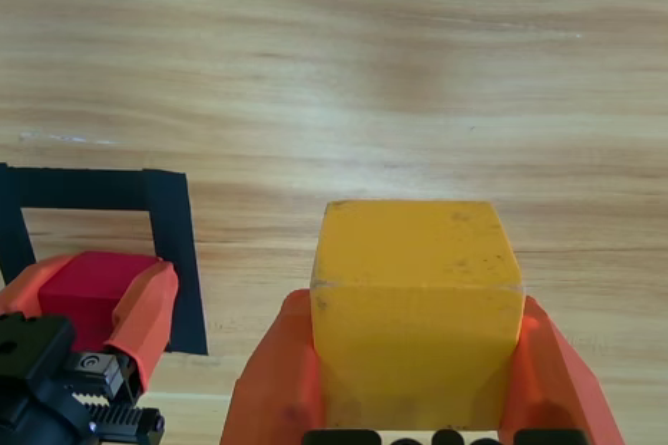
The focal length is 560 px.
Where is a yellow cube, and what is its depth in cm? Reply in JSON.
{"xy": [417, 296], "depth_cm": 11.3}
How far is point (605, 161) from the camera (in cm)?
25.1
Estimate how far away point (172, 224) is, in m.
0.27
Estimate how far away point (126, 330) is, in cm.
22.1
